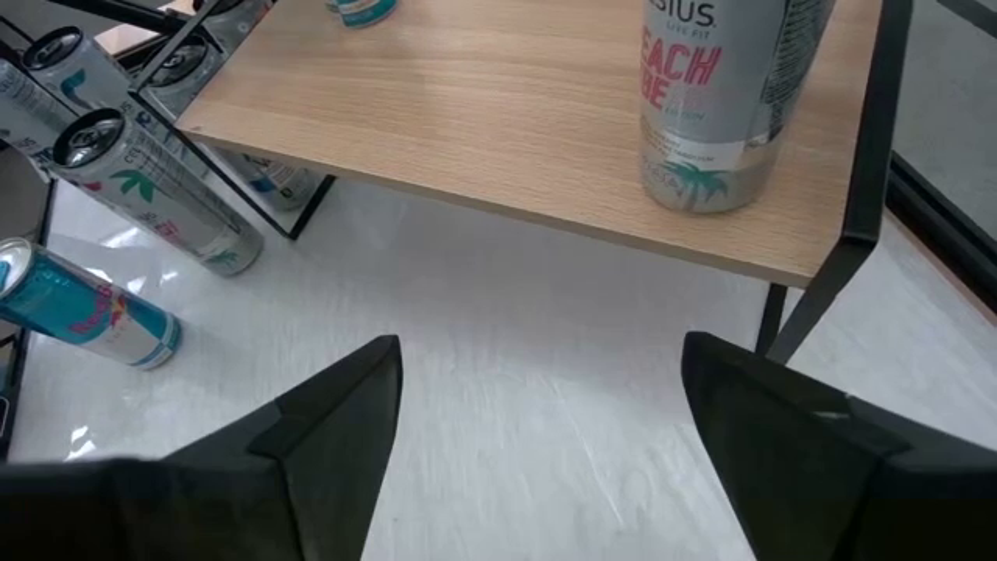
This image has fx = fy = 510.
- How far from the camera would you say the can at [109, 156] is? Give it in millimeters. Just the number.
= 339
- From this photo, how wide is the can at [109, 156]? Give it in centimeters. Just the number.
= 5.2
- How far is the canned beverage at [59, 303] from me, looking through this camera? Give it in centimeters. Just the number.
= 34.6
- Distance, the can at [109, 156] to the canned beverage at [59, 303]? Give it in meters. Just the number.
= 0.108
